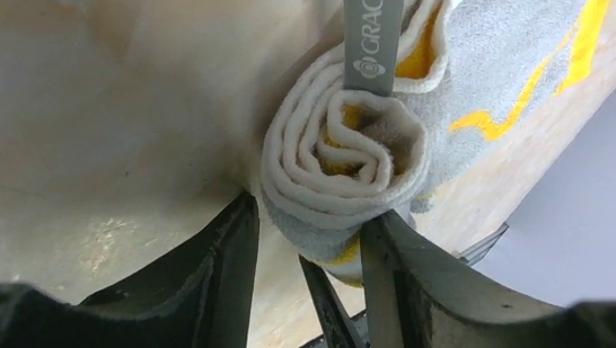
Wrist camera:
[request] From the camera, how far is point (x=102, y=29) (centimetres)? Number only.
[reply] 7.9
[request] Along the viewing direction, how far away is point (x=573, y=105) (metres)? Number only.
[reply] 0.497
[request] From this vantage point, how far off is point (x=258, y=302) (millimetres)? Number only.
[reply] 222
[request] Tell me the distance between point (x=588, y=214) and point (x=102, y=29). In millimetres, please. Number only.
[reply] 838
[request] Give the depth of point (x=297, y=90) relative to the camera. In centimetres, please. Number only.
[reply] 12.4
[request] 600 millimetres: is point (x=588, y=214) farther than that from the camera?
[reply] Yes
